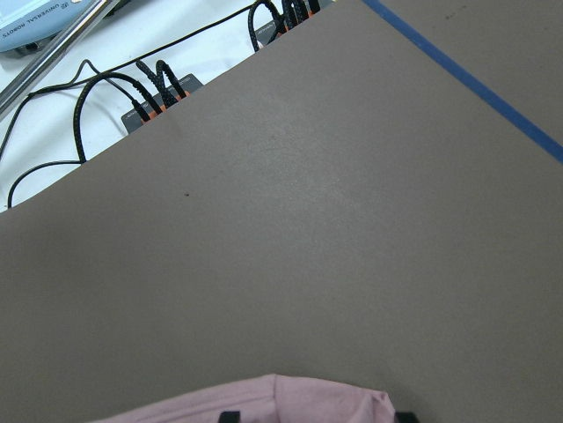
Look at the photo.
nearest pick (the point at (401, 205), the point at (345, 85)) = the point at (401, 205)
estimated depth of the point at (78, 175) = 31.5 cm
estimated depth of the point at (140, 229) = 28.8 cm
direct distance the point at (140, 229)–the point at (471, 276) = 21.9 cm
